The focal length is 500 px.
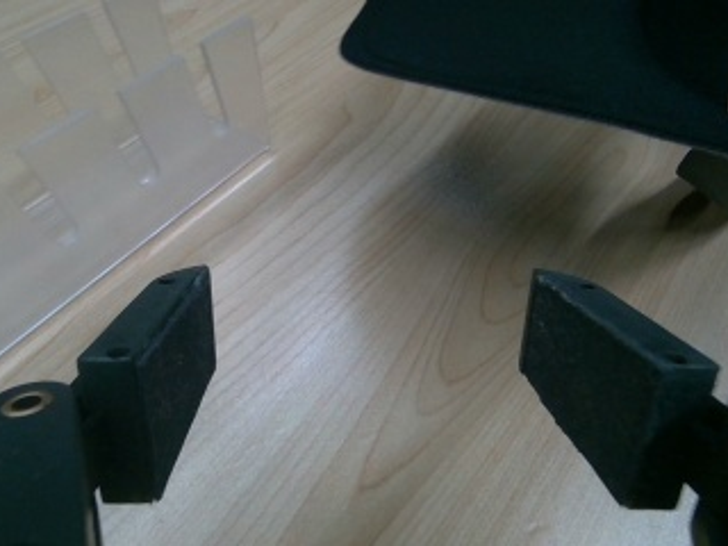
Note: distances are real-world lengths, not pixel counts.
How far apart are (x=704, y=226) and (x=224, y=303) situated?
11.68 inches

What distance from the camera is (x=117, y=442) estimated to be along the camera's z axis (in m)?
0.082

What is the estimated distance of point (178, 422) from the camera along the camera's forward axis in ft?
0.331

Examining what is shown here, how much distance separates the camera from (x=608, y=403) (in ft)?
0.287

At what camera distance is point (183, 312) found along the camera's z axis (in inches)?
4.03

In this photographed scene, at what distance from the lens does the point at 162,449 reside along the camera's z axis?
0.089 metres

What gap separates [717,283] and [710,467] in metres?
0.274

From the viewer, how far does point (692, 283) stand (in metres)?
0.300

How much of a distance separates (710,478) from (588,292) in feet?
0.119

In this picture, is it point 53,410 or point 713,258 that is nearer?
point 53,410

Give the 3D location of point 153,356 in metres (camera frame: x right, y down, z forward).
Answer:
(-0.037, 0.015, 0.083)

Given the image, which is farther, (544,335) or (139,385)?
(544,335)

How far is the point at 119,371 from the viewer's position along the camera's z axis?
7.8cm

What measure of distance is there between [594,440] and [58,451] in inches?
3.48

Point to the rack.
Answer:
(10, 205)

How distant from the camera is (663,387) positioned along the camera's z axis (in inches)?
3.00

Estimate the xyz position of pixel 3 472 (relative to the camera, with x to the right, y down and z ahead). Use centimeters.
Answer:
(-4.8, 2.7, 6.1)
